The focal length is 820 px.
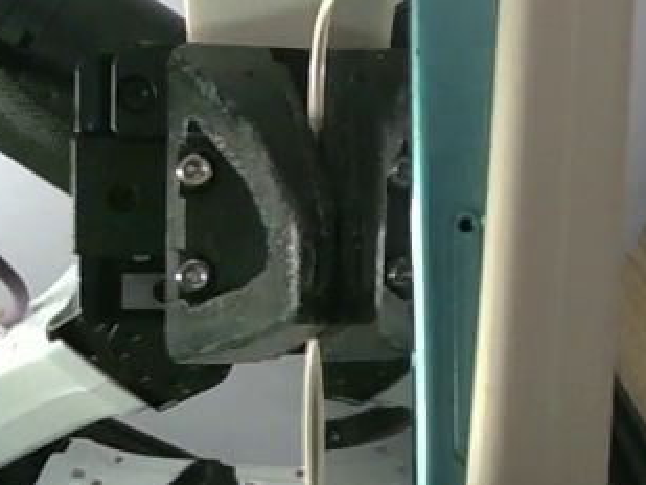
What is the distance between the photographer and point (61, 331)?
12.98 inches

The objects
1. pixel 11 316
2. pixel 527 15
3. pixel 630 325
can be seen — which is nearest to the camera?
pixel 527 15

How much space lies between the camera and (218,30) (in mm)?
185

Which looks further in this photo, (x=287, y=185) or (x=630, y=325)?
(x=630, y=325)

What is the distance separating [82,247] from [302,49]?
0.07 meters

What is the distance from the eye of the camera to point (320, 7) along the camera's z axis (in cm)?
18.3

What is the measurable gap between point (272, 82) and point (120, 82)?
0.04 m

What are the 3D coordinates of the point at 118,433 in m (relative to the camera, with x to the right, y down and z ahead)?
(-0.188, 0.176, 0.770)

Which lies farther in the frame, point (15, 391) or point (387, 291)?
point (15, 391)

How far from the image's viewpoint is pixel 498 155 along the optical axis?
65 mm

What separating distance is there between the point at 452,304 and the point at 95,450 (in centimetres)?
44.1

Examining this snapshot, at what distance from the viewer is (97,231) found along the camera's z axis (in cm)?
18.5

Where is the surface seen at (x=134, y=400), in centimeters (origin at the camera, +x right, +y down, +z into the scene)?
(-7.9, 6.6, 35.1)

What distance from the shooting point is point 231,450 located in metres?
0.83

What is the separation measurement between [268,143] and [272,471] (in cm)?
34.9

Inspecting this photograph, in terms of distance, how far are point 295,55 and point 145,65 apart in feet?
0.10

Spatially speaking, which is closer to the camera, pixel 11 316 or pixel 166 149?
pixel 166 149

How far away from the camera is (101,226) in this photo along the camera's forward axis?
18.4 cm

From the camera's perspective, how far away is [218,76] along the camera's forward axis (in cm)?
15.1

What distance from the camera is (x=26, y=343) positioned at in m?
0.35

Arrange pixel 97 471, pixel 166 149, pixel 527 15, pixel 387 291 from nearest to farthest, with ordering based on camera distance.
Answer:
pixel 527 15, pixel 387 291, pixel 166 149, pixel 97 471

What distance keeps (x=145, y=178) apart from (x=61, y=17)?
8.8cm

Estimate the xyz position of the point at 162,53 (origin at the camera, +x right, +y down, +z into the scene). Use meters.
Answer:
(-0.034, -0.040, 0.172)
